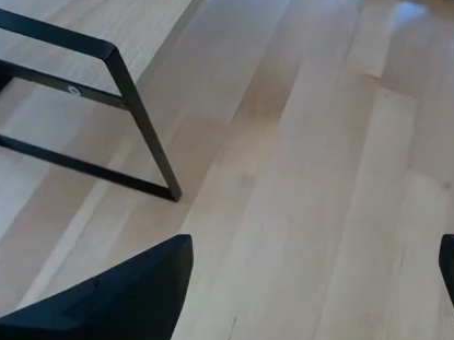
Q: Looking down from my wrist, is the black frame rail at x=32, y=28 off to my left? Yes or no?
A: Yes
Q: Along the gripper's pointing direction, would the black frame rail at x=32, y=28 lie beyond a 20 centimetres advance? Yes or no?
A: No
